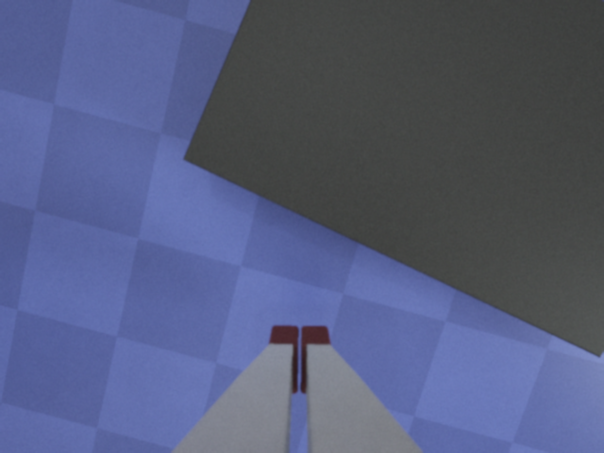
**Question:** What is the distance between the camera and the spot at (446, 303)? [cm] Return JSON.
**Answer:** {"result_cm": 16.4}

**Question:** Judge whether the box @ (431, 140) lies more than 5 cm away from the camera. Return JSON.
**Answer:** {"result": true}

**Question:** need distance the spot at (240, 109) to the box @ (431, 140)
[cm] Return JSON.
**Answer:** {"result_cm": 6.9}

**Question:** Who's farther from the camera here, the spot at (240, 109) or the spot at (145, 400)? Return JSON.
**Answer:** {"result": "spot at (145, 400)"}

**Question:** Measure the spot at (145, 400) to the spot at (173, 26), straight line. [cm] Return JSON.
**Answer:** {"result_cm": 17.9}

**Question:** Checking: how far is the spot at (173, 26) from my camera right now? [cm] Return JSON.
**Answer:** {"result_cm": 15.3}

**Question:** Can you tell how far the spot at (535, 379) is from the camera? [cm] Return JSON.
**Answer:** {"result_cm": 16.7}

